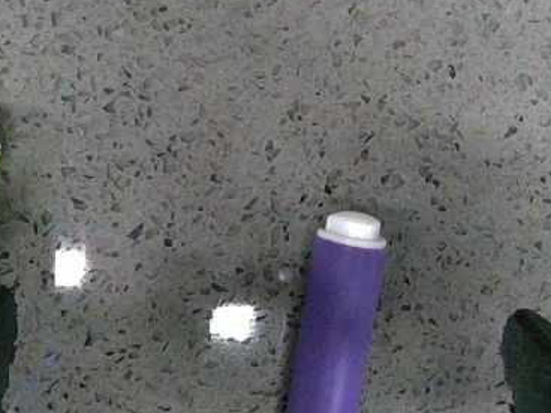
**Let me check the distance from pixel (x=154, y=406) to pixel (x=87, y=410). Report lengths in millimeters. No need to be exact. Leave out the unit.**
14

**I'm wondering how far pixel (x=17, y=27) is from pixel (x=297, y=47). Report lengths in millimeters. No need to be exact. Leave out the unit.**
59

**I'd like the distance from the camera to pixel (x=144, y=365). Report lengths in millimeters. No need to be exact. Leave out the unit.**
127

